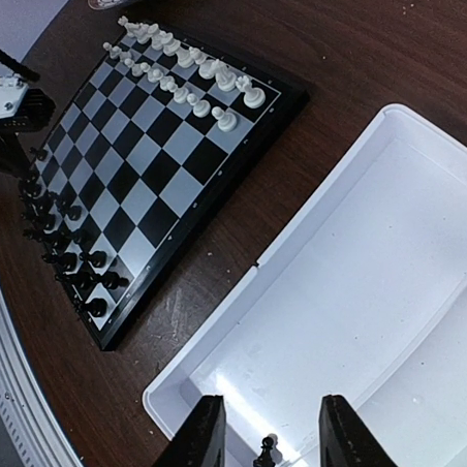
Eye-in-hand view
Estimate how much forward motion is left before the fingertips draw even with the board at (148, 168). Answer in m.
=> 0.230 m ahead.
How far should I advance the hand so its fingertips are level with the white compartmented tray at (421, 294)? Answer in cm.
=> It's 11.0 cm.
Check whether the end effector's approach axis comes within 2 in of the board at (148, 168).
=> no
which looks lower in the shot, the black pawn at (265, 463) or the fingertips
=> The black pawn at (265, 463) is lower in the shot.
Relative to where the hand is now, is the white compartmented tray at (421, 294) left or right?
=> I'd say right.
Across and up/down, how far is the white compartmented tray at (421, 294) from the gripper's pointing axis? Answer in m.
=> It's 0.097 m right and 0.037 m down in the gripper's frame.
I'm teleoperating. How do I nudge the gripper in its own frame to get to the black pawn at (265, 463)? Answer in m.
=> The hand-frame displacement from the fingertips to the black pawn at (265, 463) is 0.003 m left, 0.147 m down and 0.060 m forward.
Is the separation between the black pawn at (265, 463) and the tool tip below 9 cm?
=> no
